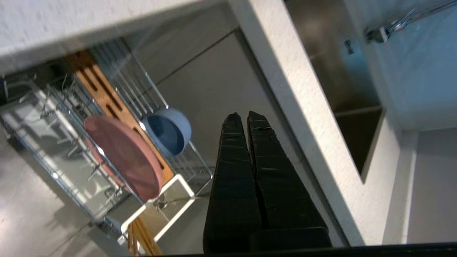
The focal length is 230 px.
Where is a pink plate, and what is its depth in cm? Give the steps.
Location: (124, 155)
Endpoints: (99, 116), (160, 191)
Apparent size = √((160 - 99)² + (191 - 116)²) = 97 px
Physical size ≈ 17.5 cm
Distance from the camera = focal length · physical size / apparent size = 230 · 17.5 / 97 = 41.5 cm
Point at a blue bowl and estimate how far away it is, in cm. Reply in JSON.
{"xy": [169, 130], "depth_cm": 50.7}
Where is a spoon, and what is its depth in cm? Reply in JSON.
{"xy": [162, 203], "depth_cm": 46.5}
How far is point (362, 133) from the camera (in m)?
0.716
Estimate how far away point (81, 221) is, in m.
0.840
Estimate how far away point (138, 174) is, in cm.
43.5
